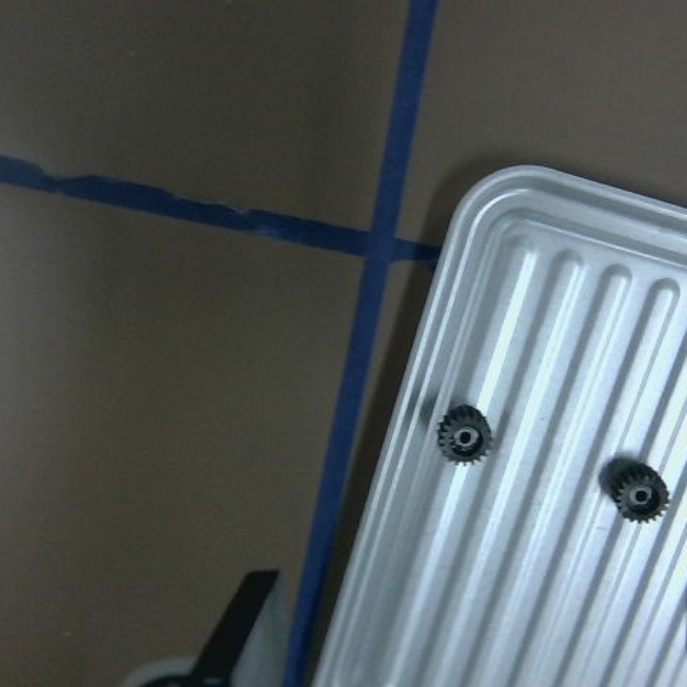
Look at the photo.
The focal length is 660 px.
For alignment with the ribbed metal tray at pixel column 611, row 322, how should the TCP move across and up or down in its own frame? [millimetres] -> To line the gripper up with the ribbed metal tray at pixel column 611, row 322 in its own frame, it should move 59 mm to the right and 57 mm up.
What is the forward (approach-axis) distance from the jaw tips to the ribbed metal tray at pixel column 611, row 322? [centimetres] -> The approach depth from the fingertips to the ribbed metal tray at pixel column 611, row 322 is about 11.0 cm.
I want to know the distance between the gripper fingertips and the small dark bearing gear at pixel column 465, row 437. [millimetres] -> The straight-line distance between the gripper tips and the small dark bearing gear at pixel column 465, row 437 is 107 mm.
